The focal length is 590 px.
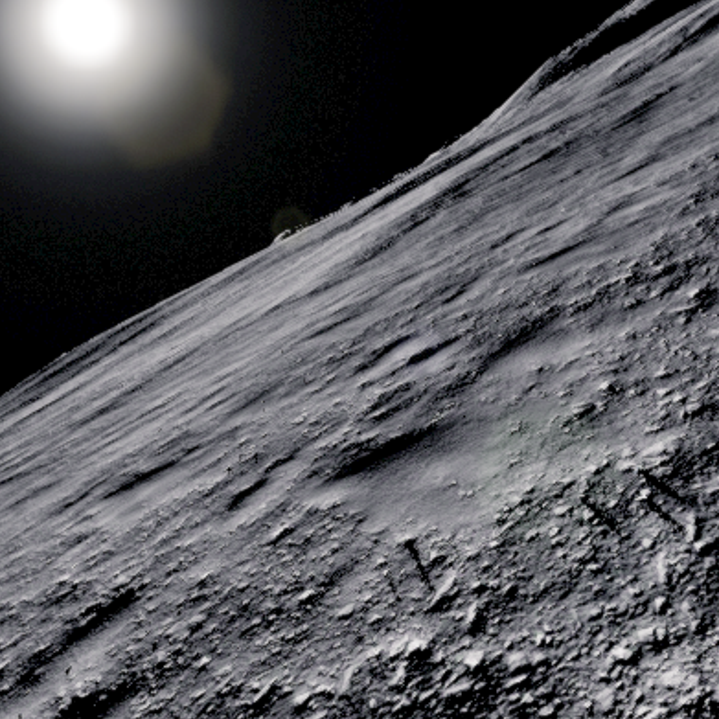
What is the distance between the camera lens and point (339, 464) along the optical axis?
480 centimetres

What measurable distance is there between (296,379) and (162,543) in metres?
3.32

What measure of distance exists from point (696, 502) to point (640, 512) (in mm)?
225

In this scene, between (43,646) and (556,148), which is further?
(556,148)

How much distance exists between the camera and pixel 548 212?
10.4 meters

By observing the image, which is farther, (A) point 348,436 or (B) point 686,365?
(A) point 348,436

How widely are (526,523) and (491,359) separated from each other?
235cm

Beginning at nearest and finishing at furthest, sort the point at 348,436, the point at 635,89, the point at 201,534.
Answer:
the point at 201,534 < the point at 348,436 < the point at 635,89

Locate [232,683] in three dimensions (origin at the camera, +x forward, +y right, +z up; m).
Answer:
(3.10, -0.62, -1.55)

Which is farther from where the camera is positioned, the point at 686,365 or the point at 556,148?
the point at 556,148

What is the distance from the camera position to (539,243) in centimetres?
839

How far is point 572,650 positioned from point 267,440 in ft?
14.3

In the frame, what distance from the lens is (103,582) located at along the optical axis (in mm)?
5041

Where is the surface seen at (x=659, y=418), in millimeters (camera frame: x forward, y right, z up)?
(3318, 1627, -297)

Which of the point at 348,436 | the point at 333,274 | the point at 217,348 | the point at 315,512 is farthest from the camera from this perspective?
the point at 333,274

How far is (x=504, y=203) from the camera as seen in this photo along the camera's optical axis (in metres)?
13.7

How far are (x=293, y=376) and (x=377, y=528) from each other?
16.1 feet

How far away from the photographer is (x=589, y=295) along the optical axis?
5543 millimetres

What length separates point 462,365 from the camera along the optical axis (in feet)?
18.0

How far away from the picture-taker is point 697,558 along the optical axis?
7.90 feet

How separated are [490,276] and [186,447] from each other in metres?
4.62

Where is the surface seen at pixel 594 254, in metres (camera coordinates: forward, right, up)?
(6.62, 2.66, 1.21)

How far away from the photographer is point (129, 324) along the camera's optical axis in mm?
72392
